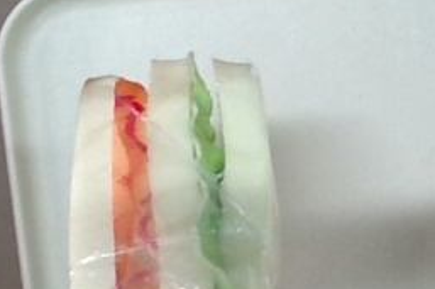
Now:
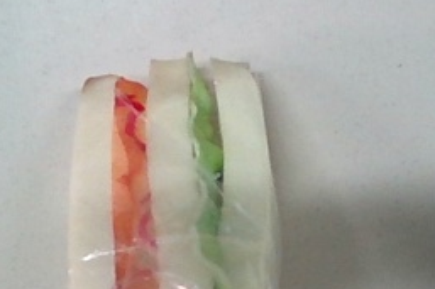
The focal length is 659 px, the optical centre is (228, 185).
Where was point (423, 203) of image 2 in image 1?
[374, 191]
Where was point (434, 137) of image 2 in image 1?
[382, 146]
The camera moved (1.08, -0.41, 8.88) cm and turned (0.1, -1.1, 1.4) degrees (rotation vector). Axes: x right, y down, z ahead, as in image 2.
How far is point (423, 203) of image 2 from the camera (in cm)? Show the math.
Same point in image 1: (374, 191)
Lens distortion: small
With the camera's turn undone = (374, 191) rotated by (-0.1, 1.1, -1.4) degrees = (387, 188)
Disparity in x = 387 - 423 = -36 px
Pixels from centre = 387 - 228 = 159 px
Depth = (focal length · move right - pixels from centre · move ahead) / disparity = (659 · 1.08 - 159 · 8.88) / (-36) = (711.72 - 1411.92) / (-36) = -700.2 / (-36) = 19.5 cm
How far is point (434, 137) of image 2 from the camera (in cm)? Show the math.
Same point in image 1: (382, 146)
Lens distortion: small
With the camera's turn undone = (382, 146) rotated by (-0.1, 1.1, -1.4) degrees = (394, 143)
Disparity in x = 394 - 434 = -40 px
Pixels from centre = 394 - 228 = 166 px
Depth = (focal length · move right - pixels from centre · move ahead) / disparity = (659 · 1.08 - 166 · 8.88) / (-40) = (711.72 - 1474.08) / (-40) = -762.36 / (-40) = 19.1 cm
